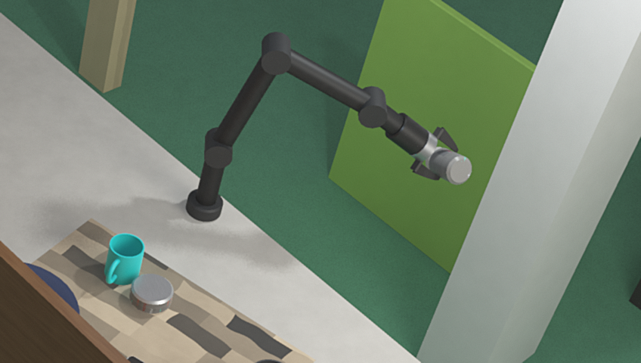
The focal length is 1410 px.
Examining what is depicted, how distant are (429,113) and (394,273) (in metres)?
0.52

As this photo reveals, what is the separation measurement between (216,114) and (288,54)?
6.670 ft

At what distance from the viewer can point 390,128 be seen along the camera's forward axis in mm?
2895

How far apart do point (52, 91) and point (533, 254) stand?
1.30m

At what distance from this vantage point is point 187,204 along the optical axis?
9.986ft

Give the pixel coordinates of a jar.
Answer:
(449,165)

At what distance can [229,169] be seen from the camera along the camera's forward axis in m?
4.58

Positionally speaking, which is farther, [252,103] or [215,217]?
[215,217]

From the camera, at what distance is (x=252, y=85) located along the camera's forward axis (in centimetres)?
283.0

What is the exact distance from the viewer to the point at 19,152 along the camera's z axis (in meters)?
3.07

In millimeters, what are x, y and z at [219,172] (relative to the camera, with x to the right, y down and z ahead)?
(-213, -20, 2974)

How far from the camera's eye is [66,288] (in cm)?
277.0

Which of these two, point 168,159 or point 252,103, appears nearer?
point 252,103

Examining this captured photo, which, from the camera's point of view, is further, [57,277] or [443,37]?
[443,37]

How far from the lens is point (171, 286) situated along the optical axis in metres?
2.82

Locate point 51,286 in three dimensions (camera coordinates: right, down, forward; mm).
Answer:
(-528, 206, 2773)

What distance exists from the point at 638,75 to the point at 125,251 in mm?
1335

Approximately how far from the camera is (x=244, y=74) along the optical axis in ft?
16.39
